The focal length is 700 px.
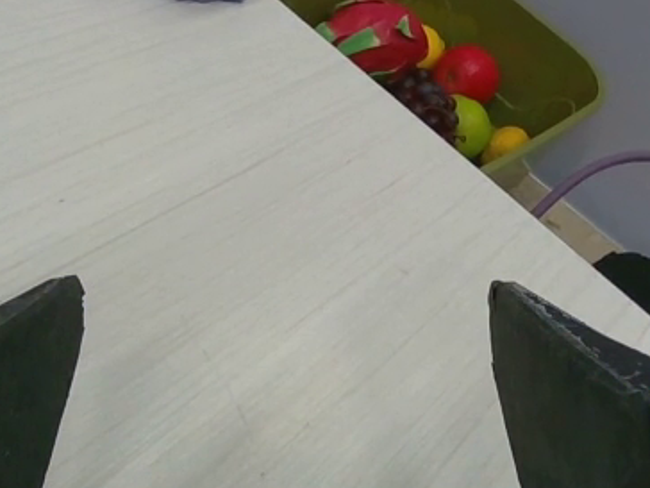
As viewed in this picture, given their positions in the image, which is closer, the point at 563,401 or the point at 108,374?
the point at 563,401

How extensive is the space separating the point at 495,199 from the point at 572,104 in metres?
0.537

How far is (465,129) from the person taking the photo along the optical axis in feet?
2.465

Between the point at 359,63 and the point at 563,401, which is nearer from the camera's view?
the point at 563,401

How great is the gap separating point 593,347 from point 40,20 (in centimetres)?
23.6

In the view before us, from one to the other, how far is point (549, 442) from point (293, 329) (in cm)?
10.9

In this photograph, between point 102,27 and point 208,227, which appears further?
point 102,27

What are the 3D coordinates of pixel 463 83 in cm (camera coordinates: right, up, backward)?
(15.9, 18.6, -78.9)

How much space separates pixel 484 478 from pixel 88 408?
11.0 cm

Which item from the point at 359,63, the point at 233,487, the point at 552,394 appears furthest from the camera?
the point at 359,63

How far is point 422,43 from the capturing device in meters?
0.733

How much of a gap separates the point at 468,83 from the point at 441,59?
0.155 feet

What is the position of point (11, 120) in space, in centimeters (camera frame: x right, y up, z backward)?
(-10.4, 4.1, -22.6)

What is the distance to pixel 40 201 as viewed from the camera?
211 mm

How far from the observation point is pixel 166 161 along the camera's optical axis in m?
0.236

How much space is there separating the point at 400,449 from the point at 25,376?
0.370 ft

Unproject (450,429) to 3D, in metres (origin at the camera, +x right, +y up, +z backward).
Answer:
(0.037, -0.054, -0.209)

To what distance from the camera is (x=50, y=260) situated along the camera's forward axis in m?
0.201

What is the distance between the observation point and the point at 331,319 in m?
0.219

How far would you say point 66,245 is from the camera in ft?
0.673

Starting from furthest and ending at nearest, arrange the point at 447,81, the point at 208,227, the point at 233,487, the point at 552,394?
1. the point at 447,81
2. the point at 208,227
3. the point at 233,487
4. the point at 552,394

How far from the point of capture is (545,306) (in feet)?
0.411

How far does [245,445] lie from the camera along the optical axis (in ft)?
0.614
